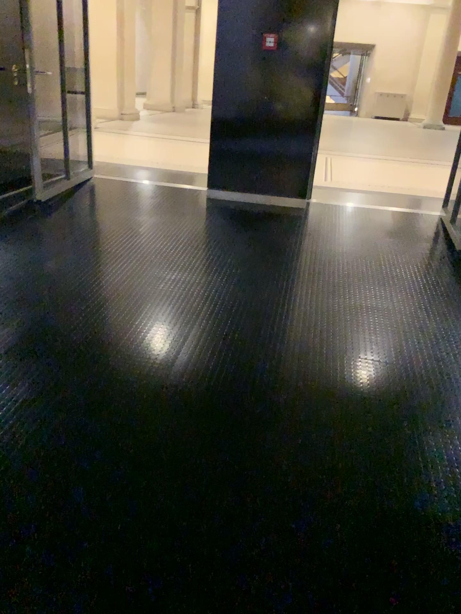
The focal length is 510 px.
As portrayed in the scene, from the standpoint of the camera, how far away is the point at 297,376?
99.7 inches

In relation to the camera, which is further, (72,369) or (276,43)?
(276,43)

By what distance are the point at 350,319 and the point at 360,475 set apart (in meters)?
1.30

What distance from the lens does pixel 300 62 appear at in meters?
4.62

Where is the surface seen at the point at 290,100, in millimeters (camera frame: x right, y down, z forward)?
(566, -1857, 4746)

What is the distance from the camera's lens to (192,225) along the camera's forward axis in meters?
4.41

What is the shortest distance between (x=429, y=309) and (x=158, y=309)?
171cm

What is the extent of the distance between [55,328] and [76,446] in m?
0.93

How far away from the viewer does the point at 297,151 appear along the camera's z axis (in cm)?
483

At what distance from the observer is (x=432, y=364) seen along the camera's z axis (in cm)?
268

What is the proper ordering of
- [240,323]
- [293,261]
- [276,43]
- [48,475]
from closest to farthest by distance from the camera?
[48,475], [240,323], [293,261], [276,43]

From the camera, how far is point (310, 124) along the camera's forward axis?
4.80 metres

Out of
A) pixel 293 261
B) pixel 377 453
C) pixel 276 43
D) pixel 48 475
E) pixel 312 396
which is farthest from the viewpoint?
pixel 276 43

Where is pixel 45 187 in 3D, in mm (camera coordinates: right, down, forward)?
(-1670, -1029, 4637)

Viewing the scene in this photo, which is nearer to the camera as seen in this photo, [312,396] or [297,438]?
[297,438]

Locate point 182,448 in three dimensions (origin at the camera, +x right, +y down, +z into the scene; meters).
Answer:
(-0.19, 0.59, 2.02)

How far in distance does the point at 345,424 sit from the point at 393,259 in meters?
2.15

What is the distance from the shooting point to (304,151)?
486cm

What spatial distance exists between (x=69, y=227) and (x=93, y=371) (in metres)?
2.08

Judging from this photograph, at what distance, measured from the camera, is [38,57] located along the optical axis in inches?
161

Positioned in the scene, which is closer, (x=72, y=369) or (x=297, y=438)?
(x=297, y=438)

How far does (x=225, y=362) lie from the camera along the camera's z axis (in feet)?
8.59

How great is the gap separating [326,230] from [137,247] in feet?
5.59
